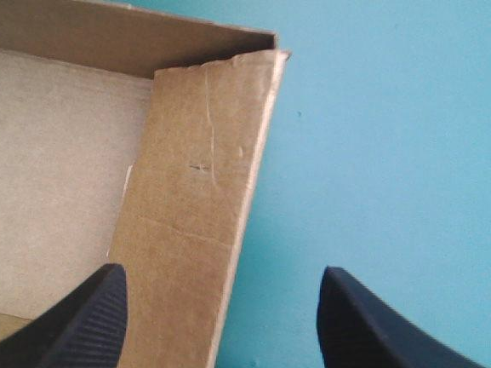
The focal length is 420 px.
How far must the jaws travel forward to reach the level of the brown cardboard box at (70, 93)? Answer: about 18.4cm
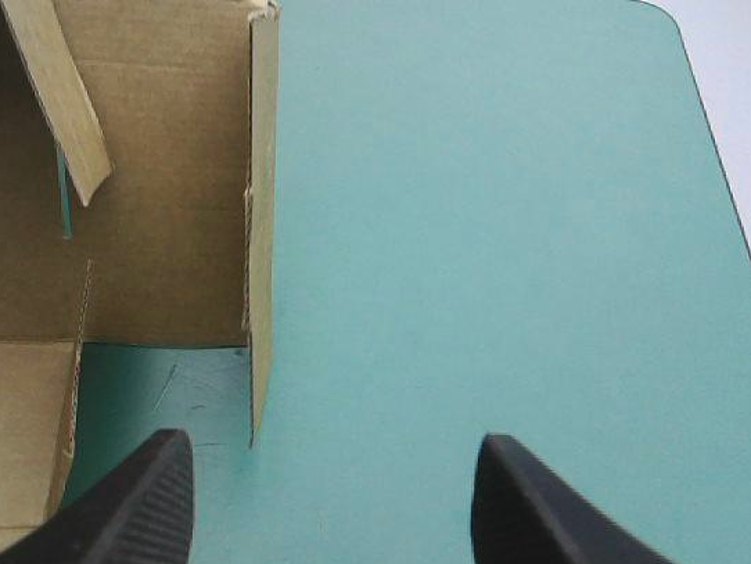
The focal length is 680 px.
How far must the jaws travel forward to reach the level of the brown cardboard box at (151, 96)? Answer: about 18.5cm
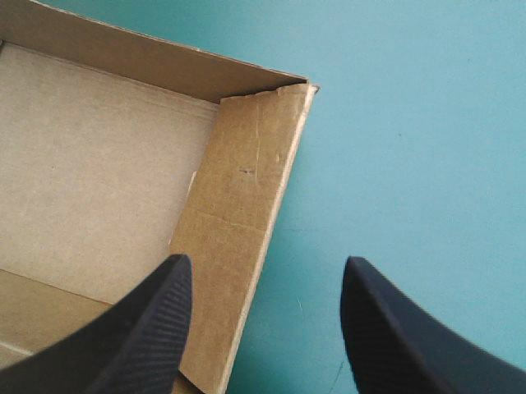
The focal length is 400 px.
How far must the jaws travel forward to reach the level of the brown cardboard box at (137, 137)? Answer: about 20.5cm
